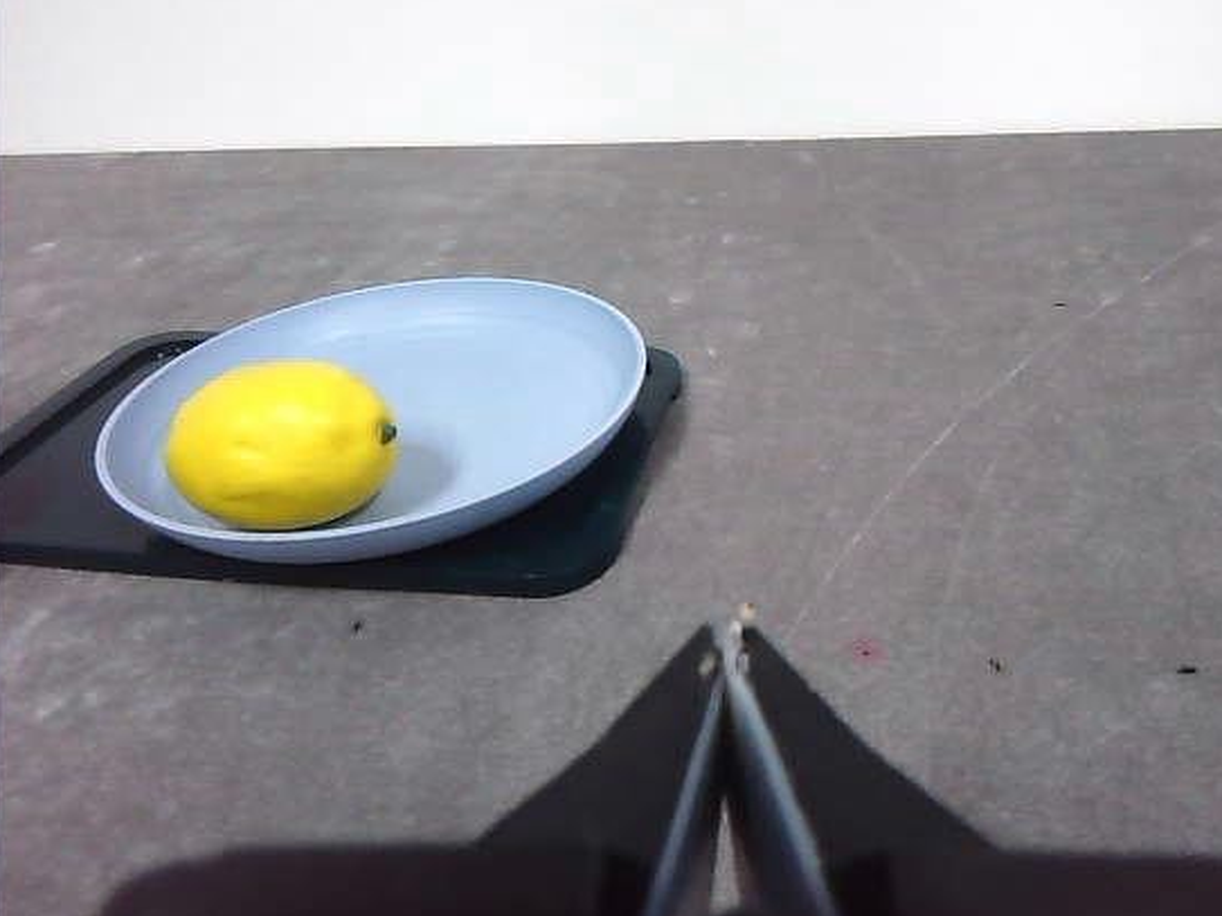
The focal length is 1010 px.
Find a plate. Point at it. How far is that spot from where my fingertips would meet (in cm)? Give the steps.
Where the fingertips would meet: pixel (734, 699), depth: about 12.3 cm
Plate: pixel (511, 379), depth: about 42.7 cm
Ahead = object depth - fingertip depth = 42.7 - 12.3 = 30.4 cm
Right of the fingertips: about -9.1 cm
Down from the fingertips: about -6.2 cm
Straight-line distance = sqrt(ahead^2 + right^2 + down^2) = sqrt(30.4^2 + (-9.1)^2 + (-6.2)^2) = 32.3 cm
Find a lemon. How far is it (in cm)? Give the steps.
Pixel: (282, 446)
Edge pixels: (280, 361), (280, 530)
Size in pixels = 530 - 361 = 169 px
Real size: about 5.6 cm
Depth = focal length * real size / size in pixels = 1010 * 5.6 / 169 = 33.5 cm
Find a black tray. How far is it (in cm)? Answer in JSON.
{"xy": [50, 514], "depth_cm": 37.5}
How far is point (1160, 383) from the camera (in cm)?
42.2
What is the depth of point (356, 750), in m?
0.28
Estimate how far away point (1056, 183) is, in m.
0.64
